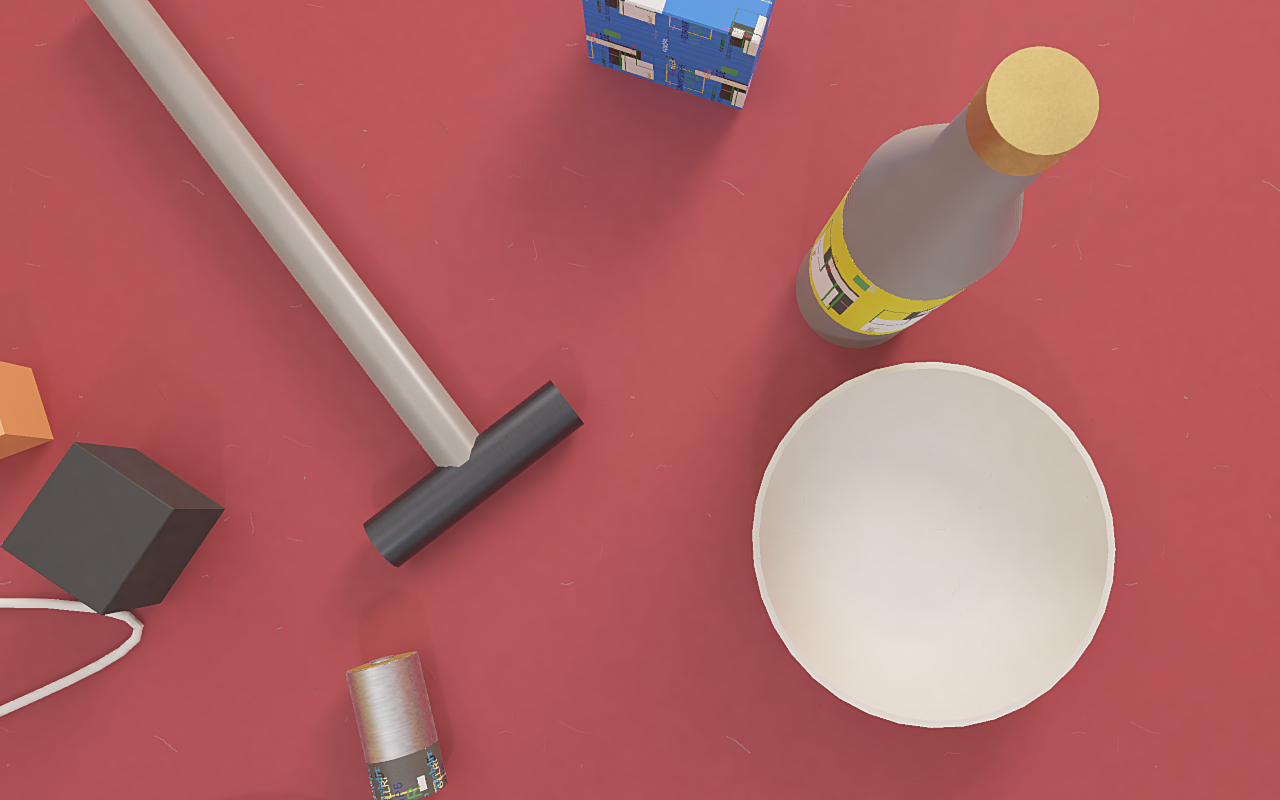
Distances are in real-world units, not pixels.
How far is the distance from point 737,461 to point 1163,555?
21.0 cm

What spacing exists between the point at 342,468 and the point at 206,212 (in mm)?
147

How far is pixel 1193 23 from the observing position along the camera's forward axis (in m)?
0.51

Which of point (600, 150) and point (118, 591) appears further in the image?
point (600, 150)

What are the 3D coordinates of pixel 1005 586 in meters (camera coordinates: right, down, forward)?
(0.173, 0.088, 0.471)

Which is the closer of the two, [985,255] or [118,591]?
[985,255]

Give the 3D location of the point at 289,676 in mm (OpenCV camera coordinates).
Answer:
(-167, 132, 474)

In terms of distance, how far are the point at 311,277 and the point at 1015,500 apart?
350 millimetres

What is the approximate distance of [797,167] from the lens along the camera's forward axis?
0.50 m

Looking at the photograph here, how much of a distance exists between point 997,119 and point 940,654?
0.28 meters

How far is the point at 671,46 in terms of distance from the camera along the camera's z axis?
0.46 metres

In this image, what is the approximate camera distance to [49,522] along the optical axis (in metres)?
0.43

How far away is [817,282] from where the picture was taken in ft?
1.45

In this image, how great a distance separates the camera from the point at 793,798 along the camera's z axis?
468 mm

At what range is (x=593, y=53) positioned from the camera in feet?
1.62

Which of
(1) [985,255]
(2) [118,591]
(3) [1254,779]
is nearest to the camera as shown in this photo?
(1) [985,255]

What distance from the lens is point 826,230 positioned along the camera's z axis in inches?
16.42
